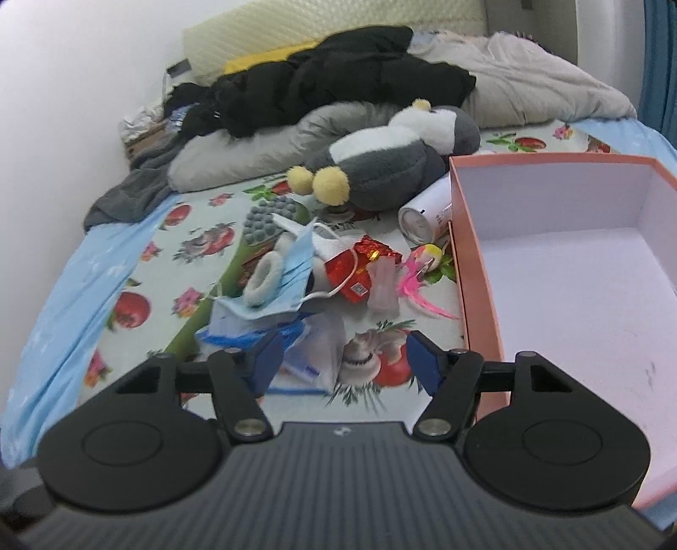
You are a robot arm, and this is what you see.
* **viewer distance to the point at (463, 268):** 28.1 cm
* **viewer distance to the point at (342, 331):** 33.3 cm
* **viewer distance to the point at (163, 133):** 143.8 cm
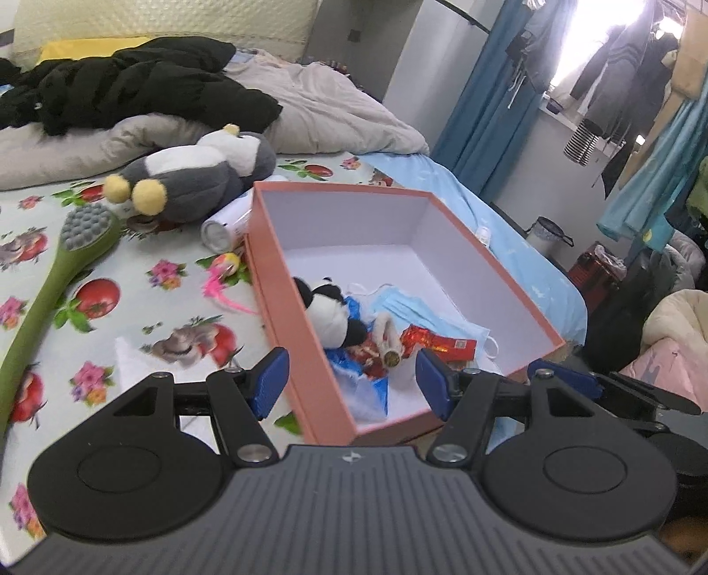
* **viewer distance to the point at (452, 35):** 169.8 cm
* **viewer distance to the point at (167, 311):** 36.3 cm
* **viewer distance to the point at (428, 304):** 51.5 cm
